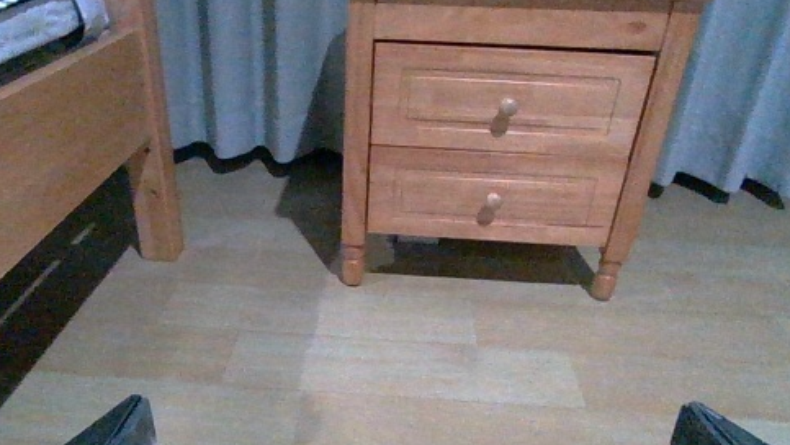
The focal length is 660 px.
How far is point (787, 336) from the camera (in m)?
0.973
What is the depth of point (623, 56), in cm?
83.7
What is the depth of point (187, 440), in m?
0.769
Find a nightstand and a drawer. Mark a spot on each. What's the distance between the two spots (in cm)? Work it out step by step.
Nightstand: at (514, 72), depth ≈ 86.1 cm
Drawer: at (543, 102), depth ≈ 87.7 cm
Difference in the image plane ≈ 5.6 cm
Depth difference = 87.7 − 86.1 = 1.6 cm
Total distance = √(difference in the image plane² + depth difference²) = √(5.6² + 1.6²) = 5.8 cm
